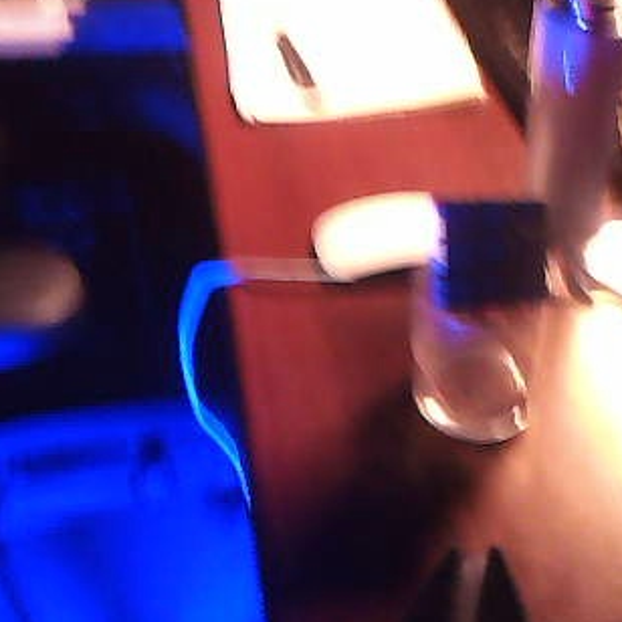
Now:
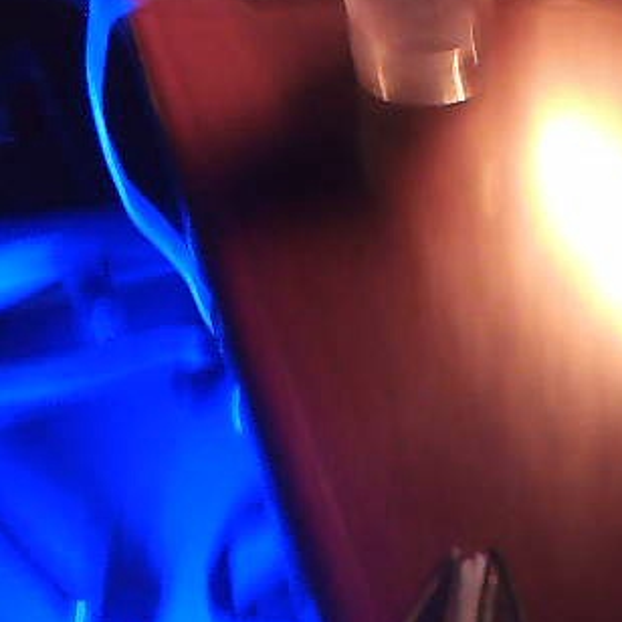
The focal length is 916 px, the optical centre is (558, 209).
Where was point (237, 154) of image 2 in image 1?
[304, 493]
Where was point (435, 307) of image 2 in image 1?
out of view
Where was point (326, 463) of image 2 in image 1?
out of view
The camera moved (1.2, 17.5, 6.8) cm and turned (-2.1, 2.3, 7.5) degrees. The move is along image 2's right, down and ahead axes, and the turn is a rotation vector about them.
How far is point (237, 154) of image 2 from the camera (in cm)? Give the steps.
Same point in image 1: (304, 493)
Lens distortion: small
With the camera's turn undone = (304, 493) rotated by (2.1, -2.3, -7.5) degrees = (304, 493)
Parallax in y = 493 − 154 = 339 px
Pixels from centre = 493 − 209 = 284 px
Depth = (focal length × move down − pixels from centre × move ahead) / parallax = (916 × 17.5 − 284 × 6.8) / 339 = (16030 − 1931.2) / 339 = 14098.8 / 339 = 41.6 cm
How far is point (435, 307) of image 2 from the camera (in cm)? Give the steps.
Same point in image 1: out of view, so can't triangulate
Estimated depth ≈ 34.0 cm
